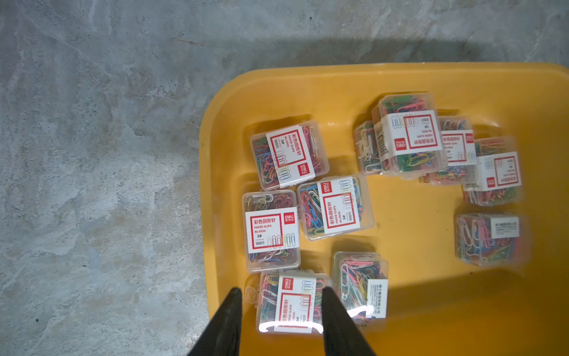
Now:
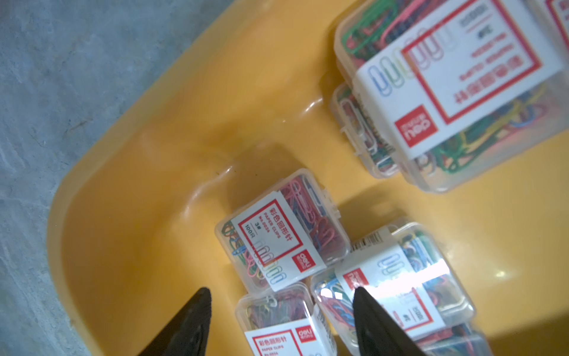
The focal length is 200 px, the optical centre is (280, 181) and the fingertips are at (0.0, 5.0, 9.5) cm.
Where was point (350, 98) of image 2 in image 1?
[369, 129]
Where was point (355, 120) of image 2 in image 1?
[367, 140]
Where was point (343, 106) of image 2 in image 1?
[363, 132]
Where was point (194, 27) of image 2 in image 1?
[302, 50]
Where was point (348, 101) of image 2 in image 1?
[367, 130]
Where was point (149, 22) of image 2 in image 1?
[278, 28]
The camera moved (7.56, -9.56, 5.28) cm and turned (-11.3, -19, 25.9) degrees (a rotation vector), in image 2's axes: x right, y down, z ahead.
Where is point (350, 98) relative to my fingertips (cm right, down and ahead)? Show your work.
Match in image 1: (369, 129)
Lens distortion: small
Corrected for the turn = (369, 129) rotated by (11.3, 19, -25.9) degrees = (422, 2)
Parallax in y = 2 - 98 = -96 px
Pixels from centre = 2 - 181 = -179 px
Depth = (focal length × move down - pixels from centre × move ahead) / parallax = (200 × (-9.56) - (-179) × 5.28) / (-96) = (-1912 - (-945.12)) / (-96) = -966.88 / (-96) = 10.1 cm
Right of the camera ≈ 3.5 cm
Down from the camera ≈ -3.9 cm
From the fingertips = (right, down, depth) - fingertips = (3.5, -3.9, 10.1) - (0.0, 5.0, 9.5) = (3.5, -8.9, 0.6) cm
Between the fingers? no
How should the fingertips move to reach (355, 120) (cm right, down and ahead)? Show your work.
Match in image 1: (367, 140)
Lens distortion: small
Corrected for the turn = (367, 140) rotated by (11.3, 19, -25.9) degrees = (425, 18)
Parallax in y = 18 - 120 = -102 px
Pixels from centre = 18 - 181 = -163 px
Depth = (focal length × move down - pixels from centre × move ahead) / parallax = (200 × (-9.56) - (-163) × 5.28) / (-102) = (-1912 - (-860.64)) / (-102) = -1051.36 / (-102) = 10.3 cm
Right of the camera ≈ 3.8 cm
Down from the camera ≈ -2.9 cm
From the fingertips = (right, down, depth) - fingertips = (3.8, -2.9, 10.3) - (0.0, 5.0, 9.5) = (3.8, -7.9, 0.8) cm
Between the fingers? no
